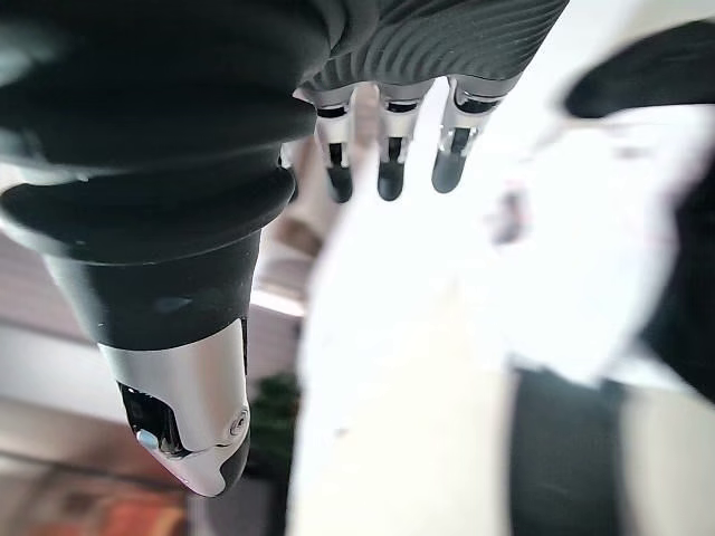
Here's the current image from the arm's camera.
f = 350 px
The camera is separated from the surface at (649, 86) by 19.1 cm.
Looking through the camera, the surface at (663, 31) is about 17.9 cm away.
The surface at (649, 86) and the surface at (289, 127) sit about 23.4 cm from each other.
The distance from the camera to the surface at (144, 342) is 7.4 cm.
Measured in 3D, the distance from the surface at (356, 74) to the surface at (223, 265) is 6.5 cm.
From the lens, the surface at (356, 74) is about 9.6 cm away.
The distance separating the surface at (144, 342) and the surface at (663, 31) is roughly 27.4 cm.
